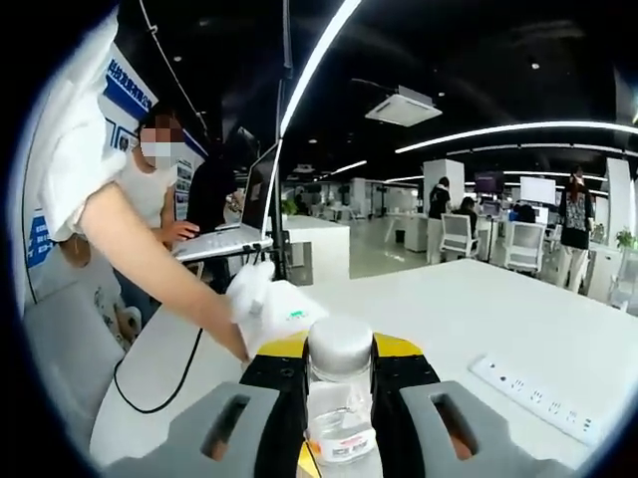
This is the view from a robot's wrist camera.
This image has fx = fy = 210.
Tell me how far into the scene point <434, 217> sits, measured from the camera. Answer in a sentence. Its depth is about 119.1 inches.
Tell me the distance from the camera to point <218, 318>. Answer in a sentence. It's 7.6 inches away.
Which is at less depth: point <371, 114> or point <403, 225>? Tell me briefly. Looks like point <371, 114>.
